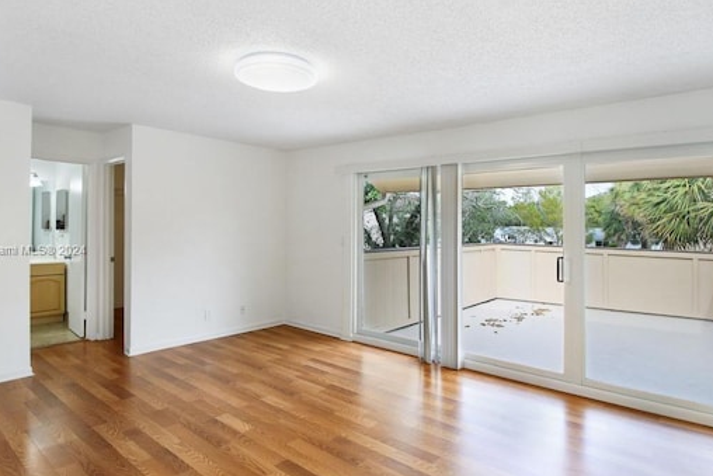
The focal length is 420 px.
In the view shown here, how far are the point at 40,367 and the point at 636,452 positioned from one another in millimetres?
5195

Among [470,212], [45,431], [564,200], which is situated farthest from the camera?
[470,212]

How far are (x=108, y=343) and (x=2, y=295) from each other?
1.52 m

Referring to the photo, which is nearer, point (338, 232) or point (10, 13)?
point (10, 13)

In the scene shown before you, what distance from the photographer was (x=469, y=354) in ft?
14.4

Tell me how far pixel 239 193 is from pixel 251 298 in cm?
146

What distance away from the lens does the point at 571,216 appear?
12.3 feet

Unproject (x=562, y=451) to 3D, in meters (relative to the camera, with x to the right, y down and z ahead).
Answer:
(1.32, 1.38, 2.68)

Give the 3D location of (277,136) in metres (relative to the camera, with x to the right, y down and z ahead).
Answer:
(-0.97, -1.23, 5.16)

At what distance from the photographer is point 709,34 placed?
2324 millimetres

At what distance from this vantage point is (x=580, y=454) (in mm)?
2650

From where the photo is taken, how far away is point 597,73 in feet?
9.55

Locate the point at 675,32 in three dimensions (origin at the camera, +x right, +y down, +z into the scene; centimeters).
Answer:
(172, -110, 231)

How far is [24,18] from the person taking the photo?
88.2 inches

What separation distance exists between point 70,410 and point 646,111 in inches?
198

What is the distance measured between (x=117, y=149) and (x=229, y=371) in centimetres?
288

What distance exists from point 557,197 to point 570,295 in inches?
35.5

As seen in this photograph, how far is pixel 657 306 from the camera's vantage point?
11.5 feet

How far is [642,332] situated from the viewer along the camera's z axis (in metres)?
3.58

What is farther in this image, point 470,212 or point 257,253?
point 257,253

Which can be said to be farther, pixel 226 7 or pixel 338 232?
pixel 338 232

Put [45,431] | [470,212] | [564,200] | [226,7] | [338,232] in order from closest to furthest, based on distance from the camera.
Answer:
[226,7] < [45,431] < [564,200] < [470,212] < [338,232]

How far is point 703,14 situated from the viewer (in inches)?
83.3
